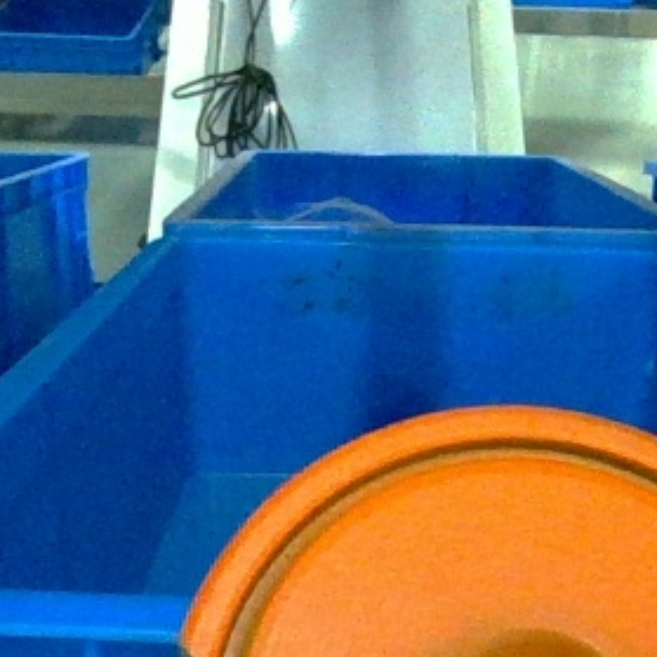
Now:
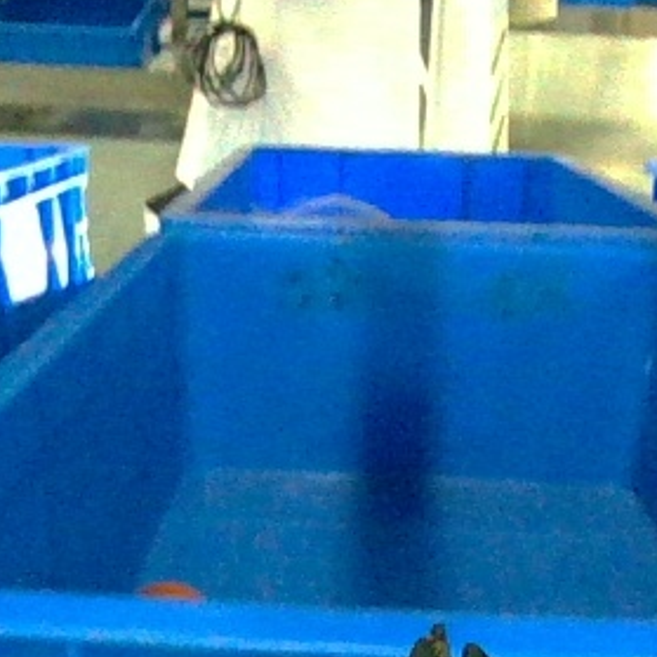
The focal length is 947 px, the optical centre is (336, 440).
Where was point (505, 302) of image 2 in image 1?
[507, 303]
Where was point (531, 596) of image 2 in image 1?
hidden
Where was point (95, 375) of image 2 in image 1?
[103, 380]
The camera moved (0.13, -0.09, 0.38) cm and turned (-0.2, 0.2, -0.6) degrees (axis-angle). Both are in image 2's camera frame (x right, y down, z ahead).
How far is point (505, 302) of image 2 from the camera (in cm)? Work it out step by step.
Same point in image 1: (507, 303)
Lens distortion: small
Corrected for the turn = (507, 303) rotated by (0.2, -0.2, 0.6) degrees = (505, 301)
Parallax in y = 301 − 302 = -1 px, too small to triangulate
Estimated depth ≈ 58.1 cm
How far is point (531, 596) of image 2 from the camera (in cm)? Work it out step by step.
Same point in image 1: hidden, so can't triangulate
Estimated depth ≈ 50.2 cm
